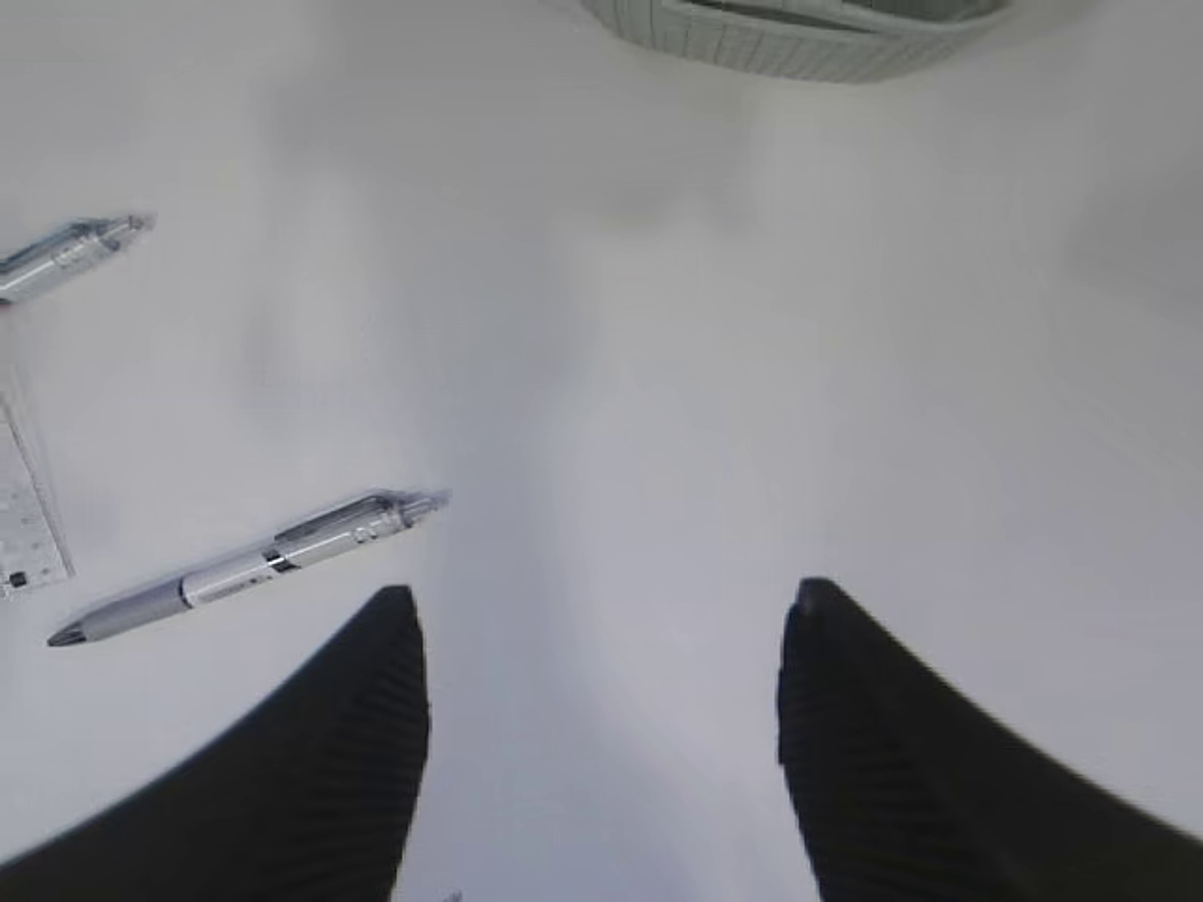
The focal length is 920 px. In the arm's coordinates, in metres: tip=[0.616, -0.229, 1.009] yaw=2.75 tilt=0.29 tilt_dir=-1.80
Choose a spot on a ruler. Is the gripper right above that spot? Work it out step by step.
Ruler: at (31, 549)
Spot straight below the gripper: (613, 402)
Error right in the image ~ -0.215 m
Error up in the image ~ -0.055 m
Image right, in the arm's axes = (cos(yaw), sin(yaw)) = (cos(2.75), sin(2.75)) = (-0.924, 0.382)
Image up, in the arm's axes = (-sin(yaw), cos(yaw)) = (-0.382, -0.924)
Move = error right * image right + error up * image up = -0.215 * (-0.924, 0.382) + (-0.055) * (-0.382, -0.924) = (0.220, -0.031) m
Goal = tip + move = (0.616, -0.229) + (0.220, -0.031) = (0.836, -0.260) m
Length of the move = sqrt(0.220**2 + (-0.031)**2) = 0.222 m
Lined up (within 0.02 m)? 0.222 >= 0.02, so no
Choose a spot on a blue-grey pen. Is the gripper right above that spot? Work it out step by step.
Blue-grey pen: at (382, 515)
Spot straight below the gripper: (613, 402)
Error right in the image ~ -0.083 m
Error up in the image ~ -0.040 m
Image right, in the arm's axes = (cos(yaw), sin(yaw)) = (cos(2.75), sin(2.75)) = (-0.924, 0.382)
Image up, in the arm's axes = (-sin(yaw), cos(yaw)) = (-0.382, -0.924)
Move = error right * image right + error up * image up = -0.083 * (-0.924, 0.382) + (-0.040) * (-0.382, -0.924) = (0.092, 0.005) m
Goal = tip + move = (0.616, -0.229) + (0.092, 0.005) = (0.708, -0.224) m
Length of the move = sqrt(0.092**2 + 0.005**2) = 0.092 m
Lined up (within 0.02 m)? 0.092 >= 0.02, so no
